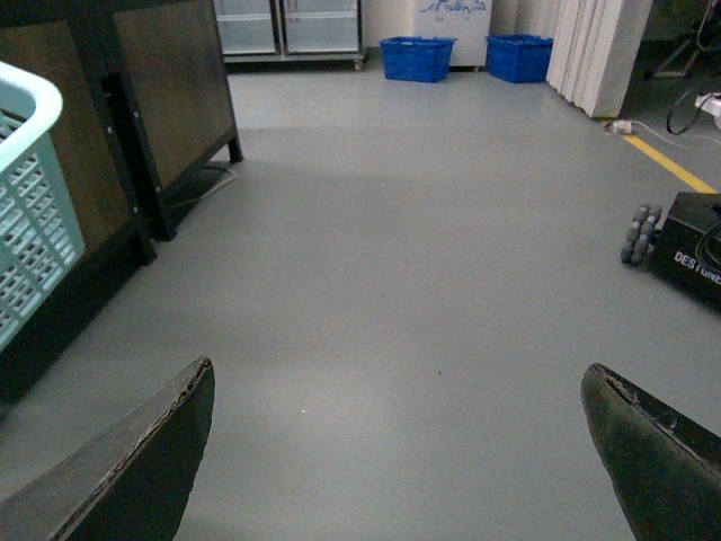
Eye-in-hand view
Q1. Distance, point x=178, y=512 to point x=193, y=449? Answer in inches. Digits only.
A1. 0.4

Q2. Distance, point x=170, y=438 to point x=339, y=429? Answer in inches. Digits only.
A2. 26.8

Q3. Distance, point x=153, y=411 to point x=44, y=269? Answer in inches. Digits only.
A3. 17.7

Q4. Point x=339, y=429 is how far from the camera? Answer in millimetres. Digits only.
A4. 722

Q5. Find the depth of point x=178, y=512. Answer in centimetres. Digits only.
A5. 8.3

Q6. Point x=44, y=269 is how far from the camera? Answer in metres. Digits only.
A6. 0.433

